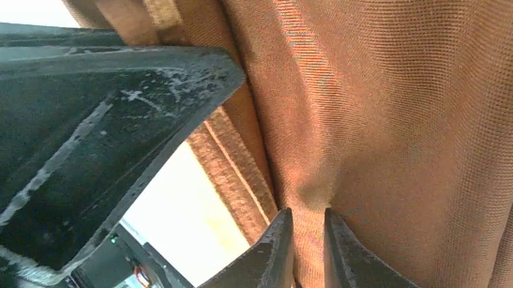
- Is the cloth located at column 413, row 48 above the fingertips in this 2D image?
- Yes.
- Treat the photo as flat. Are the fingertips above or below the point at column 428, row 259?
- Above.
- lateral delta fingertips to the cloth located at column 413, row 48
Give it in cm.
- 2.2 centimeters right.
